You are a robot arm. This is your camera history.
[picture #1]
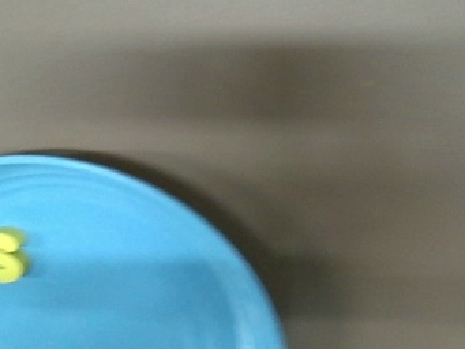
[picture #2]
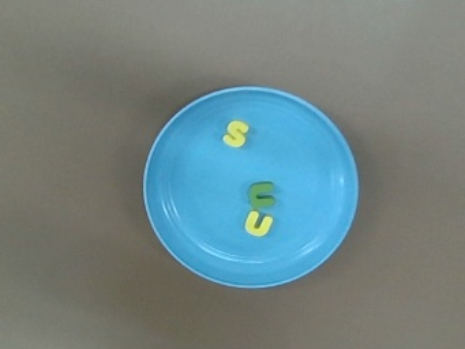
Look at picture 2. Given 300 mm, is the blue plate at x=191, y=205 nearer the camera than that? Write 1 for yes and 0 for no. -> 0
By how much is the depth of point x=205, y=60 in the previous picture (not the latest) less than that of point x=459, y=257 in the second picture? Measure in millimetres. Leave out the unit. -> 321
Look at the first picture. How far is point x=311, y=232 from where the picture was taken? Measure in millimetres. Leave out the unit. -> 223
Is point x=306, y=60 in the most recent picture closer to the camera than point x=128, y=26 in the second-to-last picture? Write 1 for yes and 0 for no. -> 0
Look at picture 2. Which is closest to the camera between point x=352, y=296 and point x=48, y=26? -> point x=48, y=26
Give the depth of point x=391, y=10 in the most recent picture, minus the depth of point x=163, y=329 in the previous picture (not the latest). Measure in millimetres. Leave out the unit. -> 215
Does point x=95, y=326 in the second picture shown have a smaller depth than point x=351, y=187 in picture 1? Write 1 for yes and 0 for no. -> 0
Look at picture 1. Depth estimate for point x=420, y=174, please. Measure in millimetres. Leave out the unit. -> 211
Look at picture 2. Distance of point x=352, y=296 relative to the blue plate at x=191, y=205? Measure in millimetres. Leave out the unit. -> 193
